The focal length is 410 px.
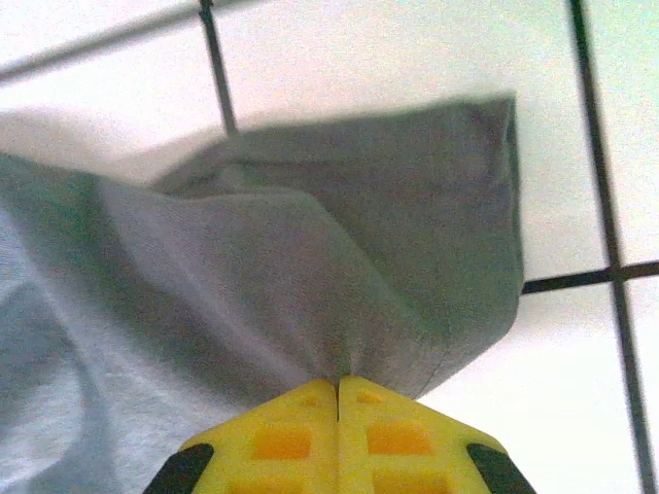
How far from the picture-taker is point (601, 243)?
109mm

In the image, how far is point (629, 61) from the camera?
104 millimetres

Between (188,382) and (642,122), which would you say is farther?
(188,382)

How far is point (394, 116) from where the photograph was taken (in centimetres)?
11.6

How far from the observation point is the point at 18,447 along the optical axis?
14.4 centimetres

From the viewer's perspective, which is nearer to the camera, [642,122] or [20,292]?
[642,122]

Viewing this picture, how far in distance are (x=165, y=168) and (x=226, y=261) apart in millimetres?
39

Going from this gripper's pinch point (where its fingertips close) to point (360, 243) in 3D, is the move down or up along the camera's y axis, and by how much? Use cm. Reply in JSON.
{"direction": "up", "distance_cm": 3.7}

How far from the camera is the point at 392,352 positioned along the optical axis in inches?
4.40

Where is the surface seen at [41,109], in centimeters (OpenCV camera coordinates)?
(-9.8, -4.8, 13.7)

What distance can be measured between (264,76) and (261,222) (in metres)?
0.044

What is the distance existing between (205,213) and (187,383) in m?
0.054

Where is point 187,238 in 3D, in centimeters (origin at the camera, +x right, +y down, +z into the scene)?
(-4.3, -0.4, 12.3)

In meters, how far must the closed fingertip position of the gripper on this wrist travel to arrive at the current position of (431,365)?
0.035

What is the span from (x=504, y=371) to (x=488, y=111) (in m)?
0.074

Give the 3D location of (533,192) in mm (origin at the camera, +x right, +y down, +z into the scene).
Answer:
(56, -16, 111)

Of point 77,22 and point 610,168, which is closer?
point 610,168

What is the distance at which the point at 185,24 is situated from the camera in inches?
4.90

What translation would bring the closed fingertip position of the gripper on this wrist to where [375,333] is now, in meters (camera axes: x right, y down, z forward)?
(0.011, -0.012, 0.018)

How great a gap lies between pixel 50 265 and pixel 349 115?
0.106 m

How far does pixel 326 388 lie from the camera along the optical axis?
0.276 ft

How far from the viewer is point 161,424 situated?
133mm

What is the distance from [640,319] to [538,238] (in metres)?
0.035

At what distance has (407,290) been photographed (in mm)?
117

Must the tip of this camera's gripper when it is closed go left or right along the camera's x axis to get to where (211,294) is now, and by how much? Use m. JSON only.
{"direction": "left", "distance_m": 0.037}
